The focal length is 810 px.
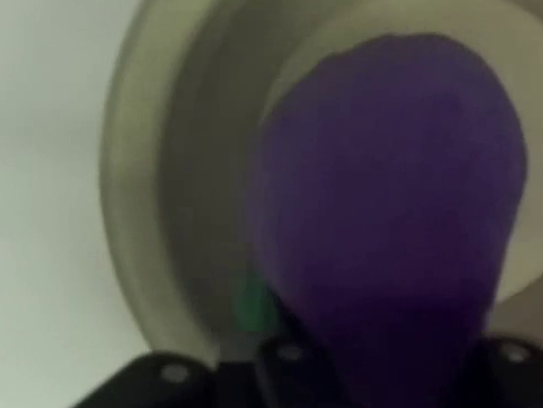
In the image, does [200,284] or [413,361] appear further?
[200,284]

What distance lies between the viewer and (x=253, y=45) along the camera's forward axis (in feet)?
0.651

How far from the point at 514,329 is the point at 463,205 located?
0.101 metres

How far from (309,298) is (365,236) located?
14 millimetres

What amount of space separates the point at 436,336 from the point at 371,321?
1.2 cm

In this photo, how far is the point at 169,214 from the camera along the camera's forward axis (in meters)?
0.190

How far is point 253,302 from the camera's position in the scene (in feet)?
0.524

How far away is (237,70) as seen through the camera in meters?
0.200

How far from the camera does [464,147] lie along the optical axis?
0.132 metres

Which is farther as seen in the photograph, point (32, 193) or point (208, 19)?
point (32, 193)

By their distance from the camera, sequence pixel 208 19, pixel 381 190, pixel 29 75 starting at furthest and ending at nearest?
pixel 29 75 > pixel 208 19 > pixel 381 190

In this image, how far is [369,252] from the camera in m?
0.133

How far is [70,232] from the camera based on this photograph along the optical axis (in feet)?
0.726

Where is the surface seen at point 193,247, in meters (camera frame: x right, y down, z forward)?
(-0.019, 0.011, 0.196)

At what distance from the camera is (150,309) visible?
19.0cm

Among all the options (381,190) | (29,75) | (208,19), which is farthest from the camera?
(29,75)

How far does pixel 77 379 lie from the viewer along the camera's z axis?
22.9 centimetres

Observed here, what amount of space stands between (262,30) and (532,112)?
75mm

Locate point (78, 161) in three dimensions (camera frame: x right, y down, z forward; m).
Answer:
(-0.053, -0.011, 0.218)

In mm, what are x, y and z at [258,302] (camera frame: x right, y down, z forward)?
(-3, 19, 158)

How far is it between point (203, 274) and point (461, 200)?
3.23 inches

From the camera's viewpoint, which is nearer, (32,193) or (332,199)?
(332,199)
